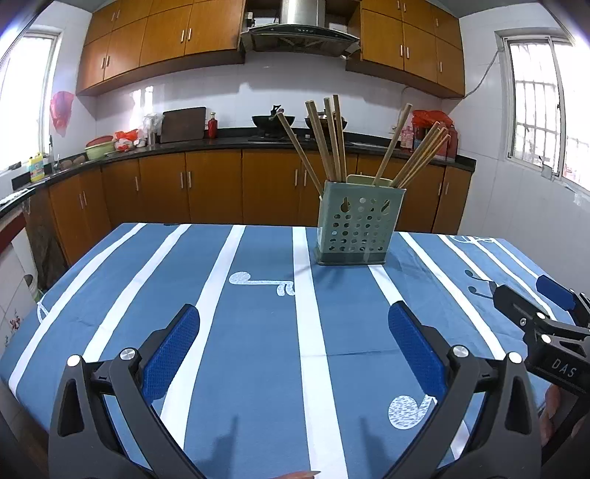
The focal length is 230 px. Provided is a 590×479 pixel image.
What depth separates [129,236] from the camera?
416 mm

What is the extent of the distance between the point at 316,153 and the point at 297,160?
126 mm

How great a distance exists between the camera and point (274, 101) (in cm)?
165.6

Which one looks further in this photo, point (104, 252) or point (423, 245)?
point (423, 245)

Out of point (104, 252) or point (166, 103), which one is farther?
point (166, 103)

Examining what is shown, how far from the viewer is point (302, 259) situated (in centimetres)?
38.9

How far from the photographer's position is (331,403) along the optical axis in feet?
0.545

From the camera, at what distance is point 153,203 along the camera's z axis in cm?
137.4

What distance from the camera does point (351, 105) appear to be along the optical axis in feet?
5.639

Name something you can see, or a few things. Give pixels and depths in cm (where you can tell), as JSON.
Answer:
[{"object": "blue striped tablecloth", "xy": [257, 331], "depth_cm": 24.3}, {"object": "range hood", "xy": [298, 31]}, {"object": "cutting board", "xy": [183, 124], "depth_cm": 159.0}, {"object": "pale green perforated utensil holder", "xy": [359, 223], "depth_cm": 34.7}]

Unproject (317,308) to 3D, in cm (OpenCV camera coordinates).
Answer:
(3.0, 8.9, 28.5)

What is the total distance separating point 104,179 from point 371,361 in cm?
191.1

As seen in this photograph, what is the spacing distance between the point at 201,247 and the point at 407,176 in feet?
1.236

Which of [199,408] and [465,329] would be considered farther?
[465,329]

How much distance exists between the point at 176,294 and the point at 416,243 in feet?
1.608

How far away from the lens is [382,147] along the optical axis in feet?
5.656

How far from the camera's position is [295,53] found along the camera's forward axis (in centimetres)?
146.8

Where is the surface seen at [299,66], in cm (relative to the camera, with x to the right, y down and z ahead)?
(4.2, -147.1, 152.9)
